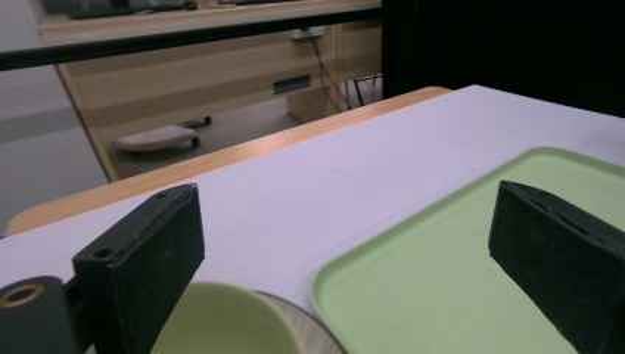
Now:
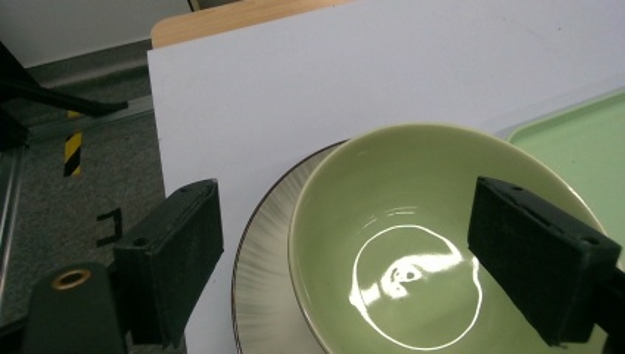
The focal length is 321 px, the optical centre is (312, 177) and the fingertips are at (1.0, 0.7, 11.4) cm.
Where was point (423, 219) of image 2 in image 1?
out of view
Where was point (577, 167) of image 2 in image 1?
[381, 289]
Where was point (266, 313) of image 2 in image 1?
out of view
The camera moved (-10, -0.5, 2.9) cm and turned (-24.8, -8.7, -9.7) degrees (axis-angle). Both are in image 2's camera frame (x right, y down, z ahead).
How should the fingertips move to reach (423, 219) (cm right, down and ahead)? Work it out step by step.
Match in image 1: out of view, so can't triangulate
Estimated depth ≈ 18.4 cm
Right of the camera = (x - centre x) * depth / focal length = (423 - 312) * 18.4 / 321 = 6.4 cm
Down from the camera = (y - centre y) * depth / focal length = (219 - 177) * 18.4 / 321 = 2.4 cm
From the fingertips = (right, down, depth) - fingertips = (6.4, 2.4, 18.4) - (1.0, 0.7, 11.4) = (5.4, 1.7, 7.0) cm
Is that point where the fingertips would close? no
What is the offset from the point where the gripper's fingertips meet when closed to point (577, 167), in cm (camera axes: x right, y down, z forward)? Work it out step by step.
Match in image 1: (381, 289)
Lens distortion: small
With the camera's turn undone = (381, 289) rotated by (24.8, 8.7, 9.7) degrees = (421, 162)
Shift in x = 421 - 577 = -156 px
Pixels from centre = 421 - 312 = 109 px
Depth = (focal length * move right - pixels from centre * move ahead) / shift = (321 * (-10) - 109 * 2.9) / (-156) = (-3210 - 316.1) / (-156) = -3526.1 / (-156) = 22.6 cm
Right of the camera = (x - centre x) * depth / focal length = (577 - 312) * 22.6 / 321 = 18.7 cm
Down from the camera = (y - centre y) * depth / focal length = (167 - 177) * 22.6 / 321 = -0.7 cm
From the fingertips = (right, down, depth) - fingertips = (18.7, -0.7, 22.6) - (1.0, 0.7, 11.4) = (17.7, -1.4, 11.2) cm
Is that point where the fingertips would close? no
